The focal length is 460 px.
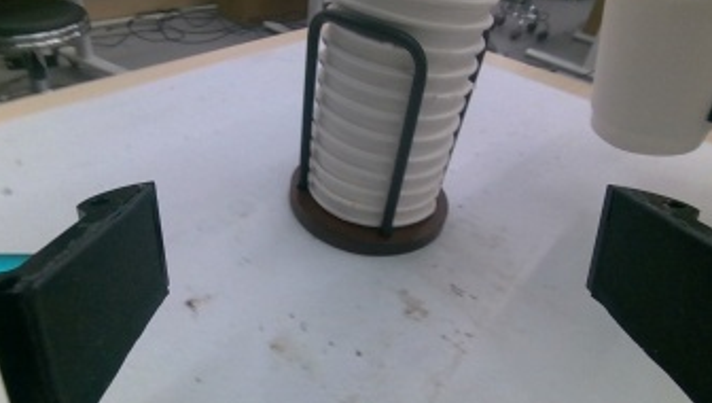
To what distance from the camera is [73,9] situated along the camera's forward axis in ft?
3.973

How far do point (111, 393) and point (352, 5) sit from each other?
8.11 inches

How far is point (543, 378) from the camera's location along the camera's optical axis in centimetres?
22.8

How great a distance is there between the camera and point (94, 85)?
1.351 feet

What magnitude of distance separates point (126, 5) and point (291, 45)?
2362 millimetres

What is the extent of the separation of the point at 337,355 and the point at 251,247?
0.087 m

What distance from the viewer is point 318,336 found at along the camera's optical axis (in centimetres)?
22.9

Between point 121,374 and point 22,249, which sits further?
point 22,249

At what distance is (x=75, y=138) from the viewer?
1.109 feet

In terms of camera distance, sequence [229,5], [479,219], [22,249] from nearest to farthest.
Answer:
[22,249]
[479,219]
[229,5]

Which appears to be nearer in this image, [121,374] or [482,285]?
[121,374]

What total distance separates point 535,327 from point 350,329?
101mm

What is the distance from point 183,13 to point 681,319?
297.8cm

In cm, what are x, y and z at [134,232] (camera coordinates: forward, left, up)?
(8.1, 4.0, -0.6)

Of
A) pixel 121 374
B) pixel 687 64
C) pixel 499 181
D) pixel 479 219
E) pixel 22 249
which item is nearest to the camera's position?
pixel 121 374

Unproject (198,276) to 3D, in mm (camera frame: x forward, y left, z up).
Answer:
(248, 86, -41)

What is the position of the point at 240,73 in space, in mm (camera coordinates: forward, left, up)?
(477, 122, 135)

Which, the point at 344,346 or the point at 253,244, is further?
the point at 253,244

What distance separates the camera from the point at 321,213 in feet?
0.943

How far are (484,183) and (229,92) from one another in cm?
25.0

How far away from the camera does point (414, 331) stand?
0.239 metres

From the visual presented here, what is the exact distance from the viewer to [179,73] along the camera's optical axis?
457mm

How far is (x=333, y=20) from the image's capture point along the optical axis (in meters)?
0.226
